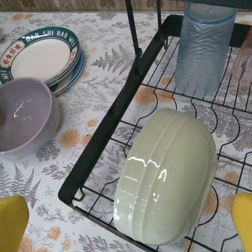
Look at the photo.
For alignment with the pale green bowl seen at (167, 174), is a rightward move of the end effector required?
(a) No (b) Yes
b
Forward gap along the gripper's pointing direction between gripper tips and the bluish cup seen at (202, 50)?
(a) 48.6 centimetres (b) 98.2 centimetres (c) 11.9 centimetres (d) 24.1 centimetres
d
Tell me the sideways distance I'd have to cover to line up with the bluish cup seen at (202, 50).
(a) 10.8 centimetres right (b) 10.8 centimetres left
a
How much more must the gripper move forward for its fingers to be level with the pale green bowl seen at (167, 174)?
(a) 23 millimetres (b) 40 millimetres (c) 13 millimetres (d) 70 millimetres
d
